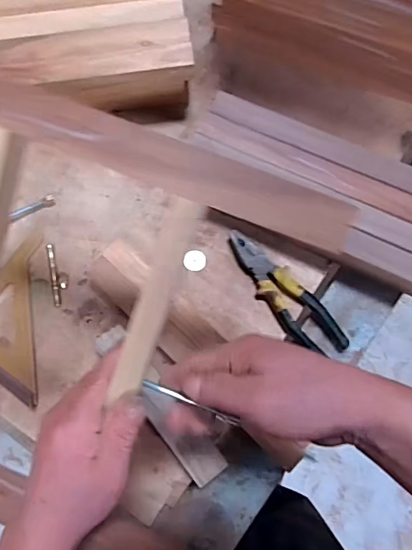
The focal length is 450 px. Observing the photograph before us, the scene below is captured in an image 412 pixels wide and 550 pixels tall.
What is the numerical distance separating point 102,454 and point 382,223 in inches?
15.98

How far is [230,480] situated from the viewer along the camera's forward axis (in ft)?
1.794

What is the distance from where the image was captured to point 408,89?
0.592 meters

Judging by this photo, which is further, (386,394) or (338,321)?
(338,321)

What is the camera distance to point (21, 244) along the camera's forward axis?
1.869 ft

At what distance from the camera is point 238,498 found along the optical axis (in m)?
0.540

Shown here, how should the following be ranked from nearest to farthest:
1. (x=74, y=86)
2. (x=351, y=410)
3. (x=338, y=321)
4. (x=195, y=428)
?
(x=351, y=410) → (x=195, y=428) → (x=74, y=86) → (x=338, y=321)

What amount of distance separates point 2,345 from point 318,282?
40.2 cm

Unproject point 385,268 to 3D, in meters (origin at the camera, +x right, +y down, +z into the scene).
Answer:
(0.202, -0.007, 0.535)

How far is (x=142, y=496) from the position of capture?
20.66 inches

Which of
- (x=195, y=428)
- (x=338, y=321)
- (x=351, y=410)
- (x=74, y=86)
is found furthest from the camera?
(x=338, y=321)

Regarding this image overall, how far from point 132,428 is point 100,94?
1.282 ft

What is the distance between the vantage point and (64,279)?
0.563m

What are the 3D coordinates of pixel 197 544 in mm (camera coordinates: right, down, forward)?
(-11, 317, 526)

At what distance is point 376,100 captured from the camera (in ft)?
2.001

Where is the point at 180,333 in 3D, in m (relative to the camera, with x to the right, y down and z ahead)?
(-0.031, 0.068, 0.524)

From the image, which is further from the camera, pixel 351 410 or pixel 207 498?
pixel 207 498

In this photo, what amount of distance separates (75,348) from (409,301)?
100.8 centimetres

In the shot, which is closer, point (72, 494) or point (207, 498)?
point (72, 494)

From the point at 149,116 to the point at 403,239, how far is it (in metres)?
0.349

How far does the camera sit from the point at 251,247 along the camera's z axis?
0.564 metres

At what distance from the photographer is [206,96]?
0.617 meters

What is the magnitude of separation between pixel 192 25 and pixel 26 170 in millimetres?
301
